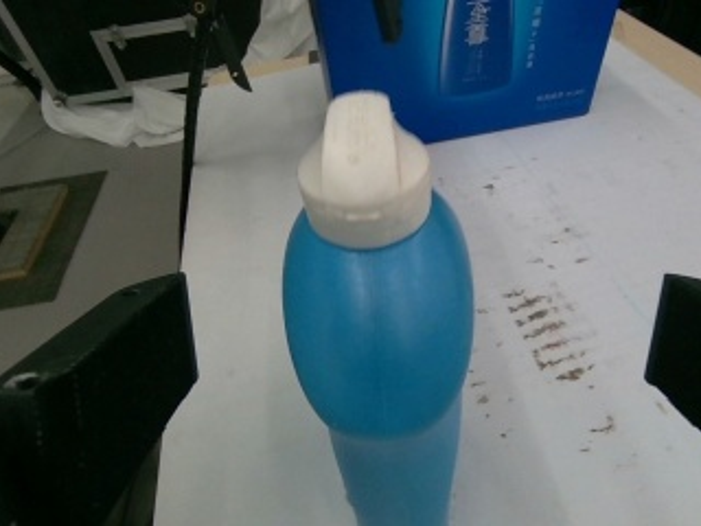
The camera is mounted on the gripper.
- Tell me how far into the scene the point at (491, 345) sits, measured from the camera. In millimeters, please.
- I'd say 289 millimeters.
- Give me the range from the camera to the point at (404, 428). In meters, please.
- Somewhere near 0.117 meters.
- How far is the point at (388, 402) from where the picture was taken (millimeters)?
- Maybe 113 millimeters.
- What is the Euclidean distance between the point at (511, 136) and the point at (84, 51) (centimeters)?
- Just about 176.5 centimeters.
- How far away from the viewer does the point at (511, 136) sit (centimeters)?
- 43.8 centimeters from the camera.
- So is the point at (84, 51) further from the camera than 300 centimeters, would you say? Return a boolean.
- false
